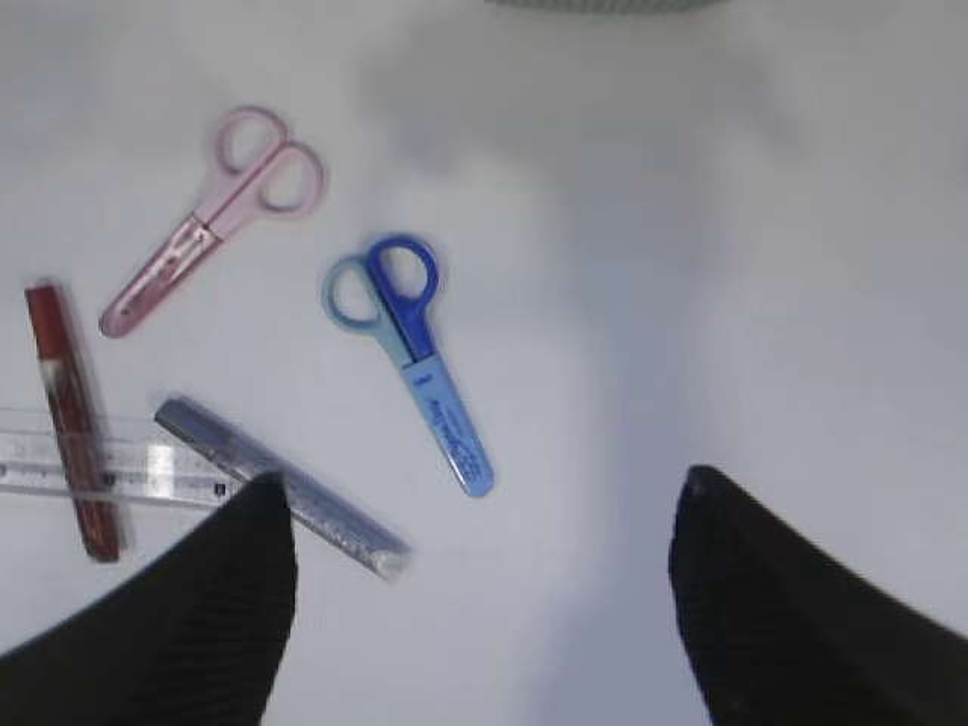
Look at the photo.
fingers to the blue scissors how far
(in cm)
20.9

